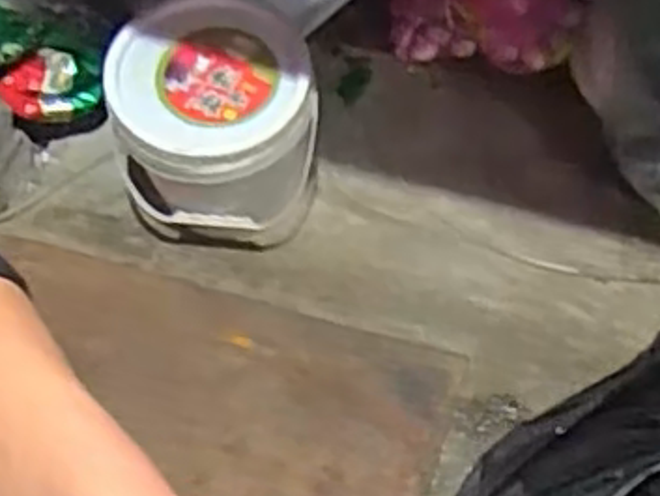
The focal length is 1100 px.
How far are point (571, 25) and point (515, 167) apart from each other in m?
0.189

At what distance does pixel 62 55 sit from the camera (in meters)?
1.353

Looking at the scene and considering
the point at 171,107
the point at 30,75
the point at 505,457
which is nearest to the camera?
the point at 505,457

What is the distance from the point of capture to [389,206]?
1361 millimetres

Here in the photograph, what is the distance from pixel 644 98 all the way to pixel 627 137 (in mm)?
50

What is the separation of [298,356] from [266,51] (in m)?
0.346

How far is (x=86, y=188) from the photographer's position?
1.389 m

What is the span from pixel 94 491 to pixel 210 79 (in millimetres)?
957

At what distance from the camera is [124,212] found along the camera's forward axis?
1380mm

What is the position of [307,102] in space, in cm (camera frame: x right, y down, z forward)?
(-2.4, -15.8, 120.9)

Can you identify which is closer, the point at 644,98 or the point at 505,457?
the point at 505,457

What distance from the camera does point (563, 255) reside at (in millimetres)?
1294

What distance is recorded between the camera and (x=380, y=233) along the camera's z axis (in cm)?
134.4

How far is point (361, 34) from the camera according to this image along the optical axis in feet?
4.772

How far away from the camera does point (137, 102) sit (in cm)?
121.6

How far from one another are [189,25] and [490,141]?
1.322 feet

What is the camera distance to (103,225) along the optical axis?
137.7 centimetres

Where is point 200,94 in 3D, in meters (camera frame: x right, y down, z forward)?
(-0.141, -0.167, 1.220)

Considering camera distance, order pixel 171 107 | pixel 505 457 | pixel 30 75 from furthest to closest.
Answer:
pixel 30 75
pixel 171 107
pixel 505 457

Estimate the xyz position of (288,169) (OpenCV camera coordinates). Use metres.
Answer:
(-0.045, -0.086, 1.229)

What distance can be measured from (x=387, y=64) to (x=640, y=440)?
46.66 inches

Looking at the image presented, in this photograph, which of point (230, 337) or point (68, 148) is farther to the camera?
point (68, 148)

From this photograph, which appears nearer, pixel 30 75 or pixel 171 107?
pixel 171 107
